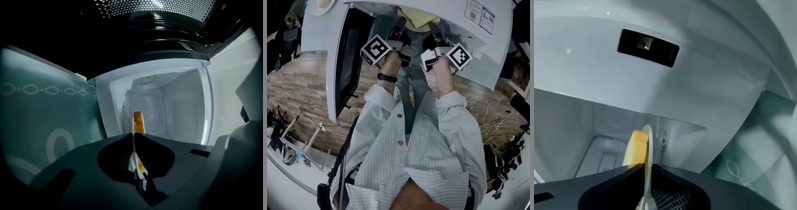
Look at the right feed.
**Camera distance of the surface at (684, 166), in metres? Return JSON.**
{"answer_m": 0.076}

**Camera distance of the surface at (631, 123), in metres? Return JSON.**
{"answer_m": 0.343}

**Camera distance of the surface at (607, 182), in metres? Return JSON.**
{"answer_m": 0.052}

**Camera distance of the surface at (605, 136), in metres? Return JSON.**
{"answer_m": 0.340}

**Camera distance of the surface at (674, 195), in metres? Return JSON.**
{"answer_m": 0.063}

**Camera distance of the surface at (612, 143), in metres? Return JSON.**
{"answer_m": 0.337}

